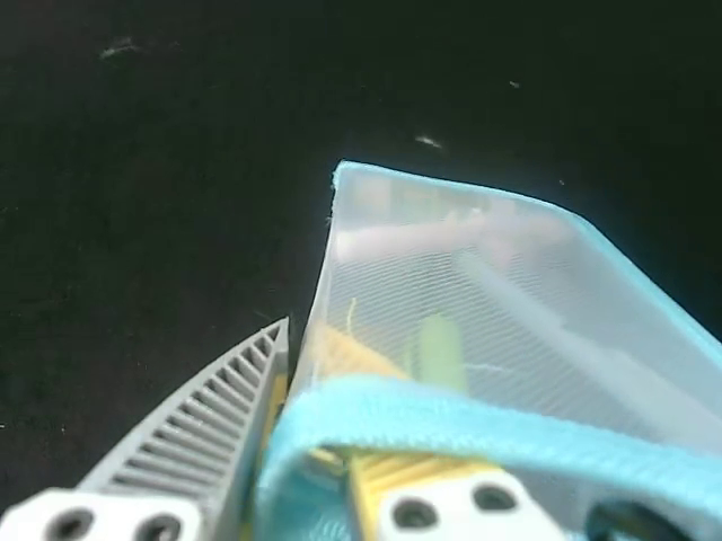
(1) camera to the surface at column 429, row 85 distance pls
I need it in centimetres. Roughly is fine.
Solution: 29 centimetres
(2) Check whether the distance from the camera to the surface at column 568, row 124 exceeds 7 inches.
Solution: yes
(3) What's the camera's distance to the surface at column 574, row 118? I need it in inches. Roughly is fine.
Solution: 11 inches
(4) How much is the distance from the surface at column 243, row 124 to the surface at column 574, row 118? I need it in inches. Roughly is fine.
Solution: 7 inches
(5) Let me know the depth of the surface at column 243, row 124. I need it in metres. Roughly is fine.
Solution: 0.29 metres
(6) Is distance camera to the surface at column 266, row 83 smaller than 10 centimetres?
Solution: no
